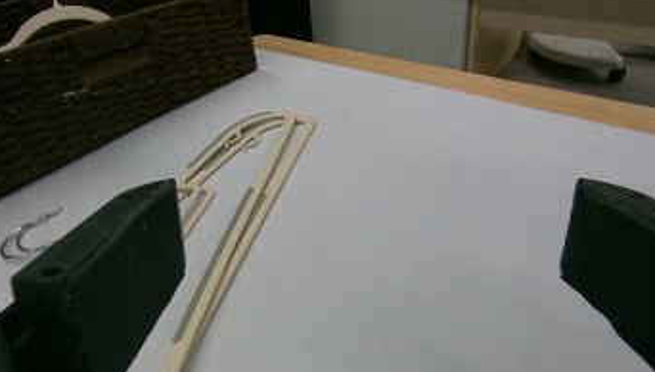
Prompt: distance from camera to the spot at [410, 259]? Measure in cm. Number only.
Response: 29.1

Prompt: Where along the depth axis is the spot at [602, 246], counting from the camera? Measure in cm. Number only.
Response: 8.2

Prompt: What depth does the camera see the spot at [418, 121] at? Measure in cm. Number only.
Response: 43.0

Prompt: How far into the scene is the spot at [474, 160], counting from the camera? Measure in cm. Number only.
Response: 36.9

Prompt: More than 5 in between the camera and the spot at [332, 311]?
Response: yes

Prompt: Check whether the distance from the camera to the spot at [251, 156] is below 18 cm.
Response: no

